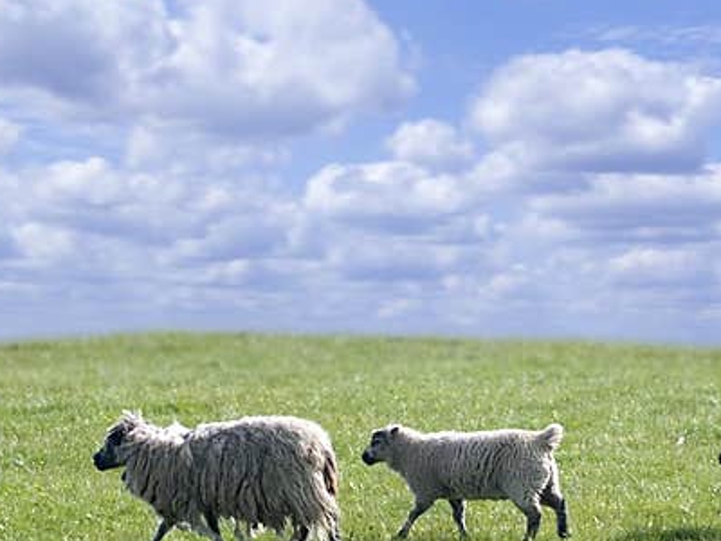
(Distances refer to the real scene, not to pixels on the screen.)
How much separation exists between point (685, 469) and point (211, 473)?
9834 mm

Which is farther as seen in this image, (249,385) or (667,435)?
(249,385)

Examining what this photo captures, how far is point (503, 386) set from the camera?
116ft

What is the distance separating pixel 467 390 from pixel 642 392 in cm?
447

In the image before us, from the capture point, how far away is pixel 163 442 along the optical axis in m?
18.1

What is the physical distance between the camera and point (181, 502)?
17.9 metres

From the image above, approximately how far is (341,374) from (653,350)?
41.8 ft

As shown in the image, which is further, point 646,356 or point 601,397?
point 646,356

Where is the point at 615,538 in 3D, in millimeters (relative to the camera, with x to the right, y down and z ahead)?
(3481, 3663, 18212)

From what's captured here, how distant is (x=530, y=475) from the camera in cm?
1772

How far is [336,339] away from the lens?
5075 cm

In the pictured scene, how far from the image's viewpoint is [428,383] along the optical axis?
36482 millimetres

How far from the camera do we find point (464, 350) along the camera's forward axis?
154ft

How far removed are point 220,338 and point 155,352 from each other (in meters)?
3.77

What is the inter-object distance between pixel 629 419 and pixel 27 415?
13778 mm

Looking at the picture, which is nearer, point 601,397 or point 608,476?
point 608,476

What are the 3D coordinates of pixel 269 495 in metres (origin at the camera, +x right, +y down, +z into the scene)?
(-1.16, 2.90, 17.56)

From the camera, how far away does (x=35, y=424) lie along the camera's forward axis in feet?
100.0

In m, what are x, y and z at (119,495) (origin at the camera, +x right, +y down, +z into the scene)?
(-4.01, 3.77, 23.08)

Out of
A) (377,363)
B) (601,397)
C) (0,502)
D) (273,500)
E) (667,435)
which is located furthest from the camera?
(377,363)

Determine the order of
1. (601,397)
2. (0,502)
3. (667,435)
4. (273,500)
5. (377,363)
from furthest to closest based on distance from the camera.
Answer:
(377,363), (601,397), (667,435), (0,502), (273,500)

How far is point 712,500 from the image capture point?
2088 centimetres

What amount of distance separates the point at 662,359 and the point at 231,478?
2835cm
